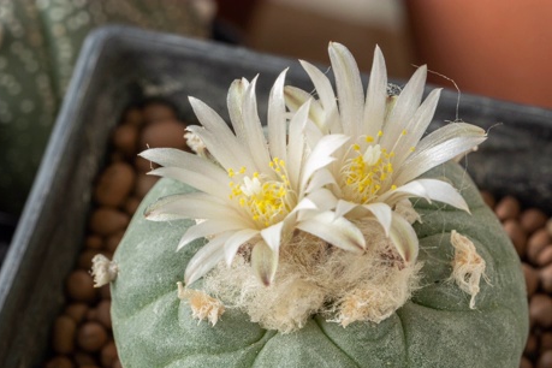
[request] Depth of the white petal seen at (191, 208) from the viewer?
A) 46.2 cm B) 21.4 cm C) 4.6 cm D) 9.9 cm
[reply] B)
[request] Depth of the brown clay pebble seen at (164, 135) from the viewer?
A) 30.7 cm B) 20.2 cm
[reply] A)
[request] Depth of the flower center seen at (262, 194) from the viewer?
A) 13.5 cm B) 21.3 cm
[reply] B)
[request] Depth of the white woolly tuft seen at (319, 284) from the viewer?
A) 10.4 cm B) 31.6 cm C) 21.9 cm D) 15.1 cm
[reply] C)
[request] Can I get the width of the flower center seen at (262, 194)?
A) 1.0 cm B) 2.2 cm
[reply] A)
